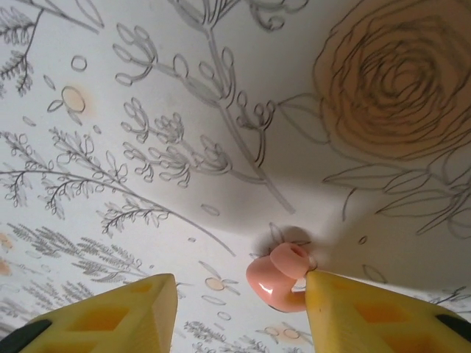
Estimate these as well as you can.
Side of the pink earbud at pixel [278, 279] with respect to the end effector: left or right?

right

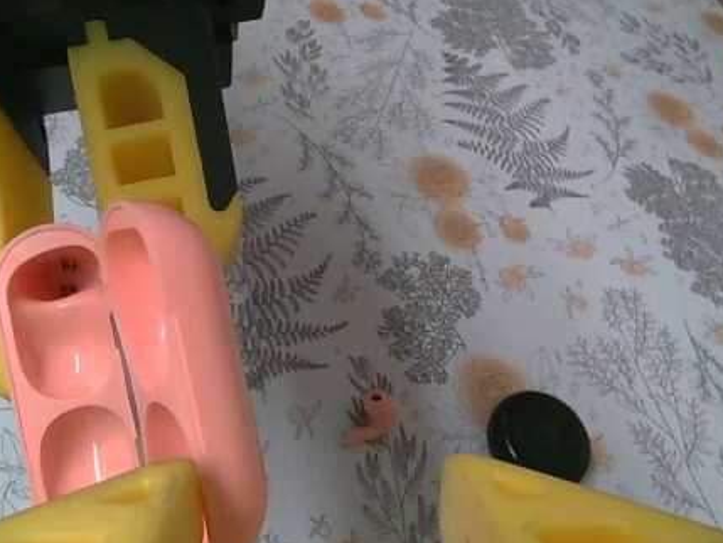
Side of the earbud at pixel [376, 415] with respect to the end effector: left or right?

right

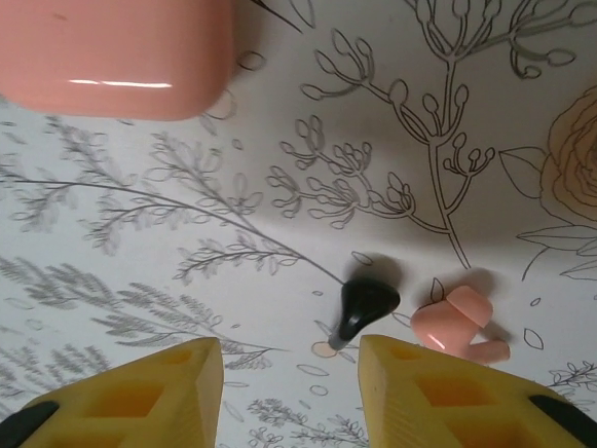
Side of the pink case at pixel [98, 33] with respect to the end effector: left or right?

left

